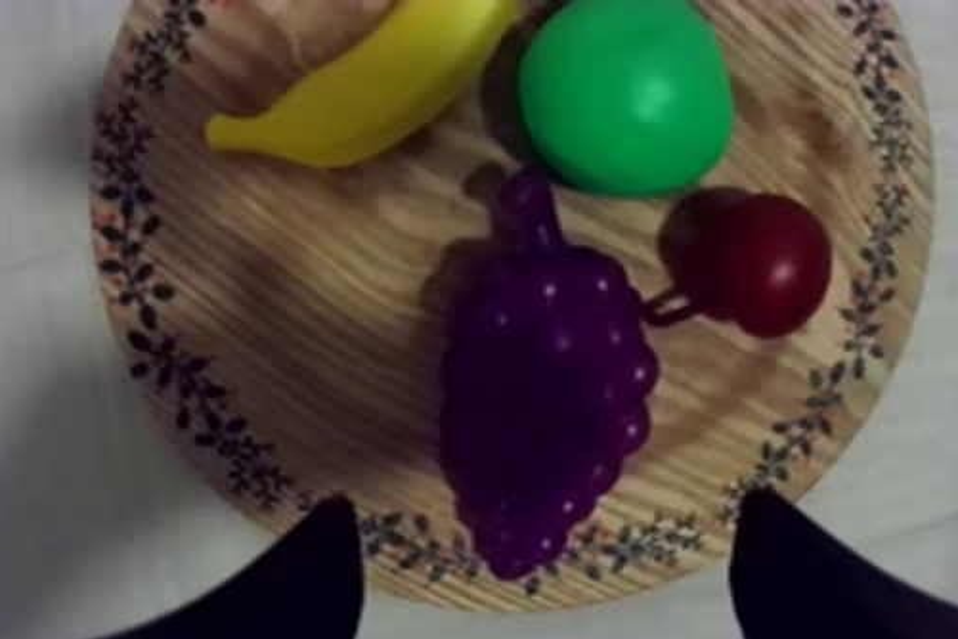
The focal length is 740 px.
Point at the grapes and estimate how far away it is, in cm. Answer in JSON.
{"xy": [545, 393], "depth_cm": 22.1}
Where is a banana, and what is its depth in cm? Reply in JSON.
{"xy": [370, 88], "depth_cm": 21.1}
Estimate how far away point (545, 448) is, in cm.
22.6
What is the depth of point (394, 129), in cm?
22.1
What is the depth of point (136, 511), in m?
0.257
